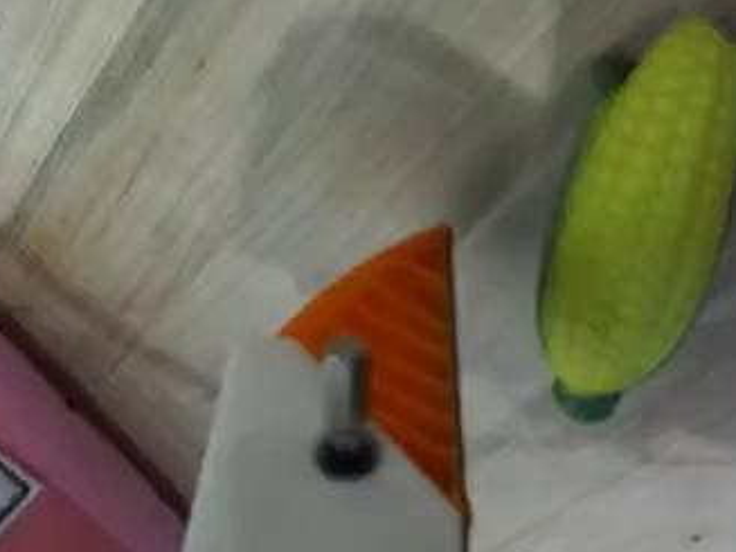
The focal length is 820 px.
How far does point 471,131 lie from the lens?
0.190 meters

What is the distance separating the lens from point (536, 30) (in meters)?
0.176

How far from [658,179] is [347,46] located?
77 mm

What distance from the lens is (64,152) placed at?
0.215 m

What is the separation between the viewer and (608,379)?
17.4 centimetres

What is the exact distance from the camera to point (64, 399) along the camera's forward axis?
0.848 ft

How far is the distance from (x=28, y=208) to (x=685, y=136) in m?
0.167

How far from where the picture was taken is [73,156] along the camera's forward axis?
0.215 m

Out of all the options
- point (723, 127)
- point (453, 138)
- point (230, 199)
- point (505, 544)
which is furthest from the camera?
point (505, 544)

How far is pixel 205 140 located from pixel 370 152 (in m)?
0.041

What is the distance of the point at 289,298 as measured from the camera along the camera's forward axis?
223 mm

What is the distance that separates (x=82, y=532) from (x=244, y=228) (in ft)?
0.360

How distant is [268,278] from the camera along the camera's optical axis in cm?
22.1

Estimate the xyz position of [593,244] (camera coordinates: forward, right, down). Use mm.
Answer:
(161, 45, -6)

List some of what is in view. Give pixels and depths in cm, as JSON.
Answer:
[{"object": "vegetable", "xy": [642, 203], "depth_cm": 15.4}]

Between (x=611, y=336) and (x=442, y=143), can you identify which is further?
(x=442, y=143)

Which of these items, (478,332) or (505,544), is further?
(505,544)

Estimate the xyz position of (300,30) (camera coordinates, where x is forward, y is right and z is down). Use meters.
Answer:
(0.187, -0.015, -0.055)
